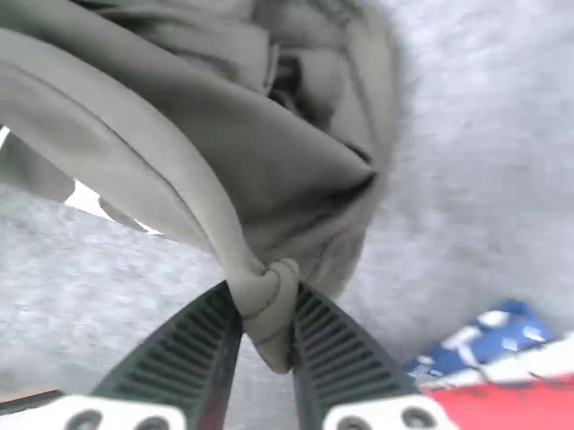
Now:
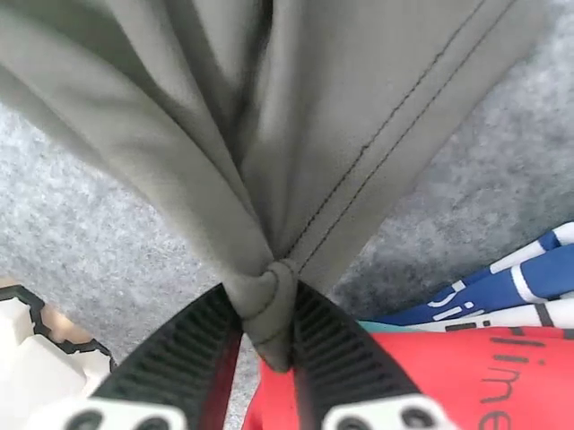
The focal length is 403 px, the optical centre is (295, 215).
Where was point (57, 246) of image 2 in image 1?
[111, 352]
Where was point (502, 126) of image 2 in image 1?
[449, 256]
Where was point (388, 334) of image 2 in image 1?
hidden
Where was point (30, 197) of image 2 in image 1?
[97, 312]
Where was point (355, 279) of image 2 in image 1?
hidden
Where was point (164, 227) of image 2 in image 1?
hidden
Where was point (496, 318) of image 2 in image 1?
[458, 381]
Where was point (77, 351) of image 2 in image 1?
out of view
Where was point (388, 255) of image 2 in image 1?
[379, 342]
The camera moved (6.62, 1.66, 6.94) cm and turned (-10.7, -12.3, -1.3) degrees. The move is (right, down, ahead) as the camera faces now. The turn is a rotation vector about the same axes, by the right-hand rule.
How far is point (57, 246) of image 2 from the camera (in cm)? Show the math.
Same point in image 1: (111, 352)
Lens distortion: small
Corrected for the turn = (111, 352) rotated by (10.7, 12.3, 1.3) degrees = (211, 263)
Parallax in x = 211 − 57 = 154 px
Pixels from centre = 211 − 295 = -84 px
Depth = (focal length × move right − pixels from centre × move ahead) ÷ parallax = (403 × 6.62 − (-84) × 6.94) ÷ 154 = (2667.86 − (-582.96)) ÷ 154 = 3250.82 ÷ 154 = 21.1 cm
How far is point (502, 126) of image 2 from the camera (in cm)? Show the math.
Same point in image 1: (449, 256)
Lens distortion: small
Corrected for the turn = (449, 256) rotated by (10.7, 12.3, 1.3) degrees = (558, 186)
Parallax in y = 186 − 126 = 60 px
Pixels from centre = 186 − 215 = -29 px
Depth = (focal length × move down − pixels from centre × move ahead) ÷ parallax = (403 × 1.66 − (-29) × 6.94) ÷ 60 = (668.98 − (-201.26)) ÷ 60 = 870.24 ÷ 60 = 14.5 cm
